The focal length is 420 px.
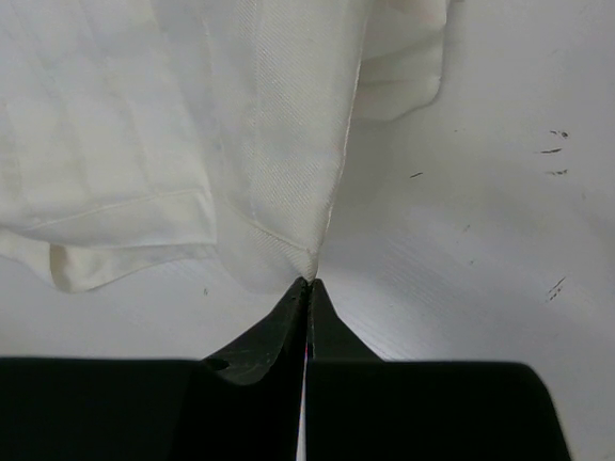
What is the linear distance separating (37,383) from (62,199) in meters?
0.25

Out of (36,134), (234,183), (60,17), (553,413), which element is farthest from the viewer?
(36,134)

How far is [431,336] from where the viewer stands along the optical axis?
0.28 metres

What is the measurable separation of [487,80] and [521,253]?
0.356 feet

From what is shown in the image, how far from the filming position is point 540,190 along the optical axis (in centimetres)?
24.9

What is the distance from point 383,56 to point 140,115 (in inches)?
5.45

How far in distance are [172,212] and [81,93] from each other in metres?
0.08

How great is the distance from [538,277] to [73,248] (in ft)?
1.03

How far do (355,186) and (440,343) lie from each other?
121mm

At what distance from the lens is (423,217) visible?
262 millimetres

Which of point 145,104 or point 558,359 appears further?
point 558,359

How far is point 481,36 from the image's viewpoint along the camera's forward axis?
23.5cm

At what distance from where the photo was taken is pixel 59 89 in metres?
0.24

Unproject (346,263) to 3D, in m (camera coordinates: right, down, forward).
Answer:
(0.026, 0.021, 0.275)

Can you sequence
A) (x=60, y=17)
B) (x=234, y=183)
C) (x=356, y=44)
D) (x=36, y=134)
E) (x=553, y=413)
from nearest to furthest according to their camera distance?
(x=553, y=413)
(x=356, y=44)
(x=234, y=183)
(x=60, y=17)
(x=36, y=134)

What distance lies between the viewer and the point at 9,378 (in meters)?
0.03

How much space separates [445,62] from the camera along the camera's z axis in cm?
24.1

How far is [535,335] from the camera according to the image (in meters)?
0.27

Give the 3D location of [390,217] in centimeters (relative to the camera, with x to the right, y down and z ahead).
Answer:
(5.3, -0.8, 26.5)

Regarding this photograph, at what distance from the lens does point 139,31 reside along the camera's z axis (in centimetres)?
21.2

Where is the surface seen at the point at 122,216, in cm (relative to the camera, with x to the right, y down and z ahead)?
(-10.7, -0.8, 24.6)

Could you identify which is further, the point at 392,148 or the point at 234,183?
the point at 392,148

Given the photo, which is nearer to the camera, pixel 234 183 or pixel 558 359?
pixel 234 183
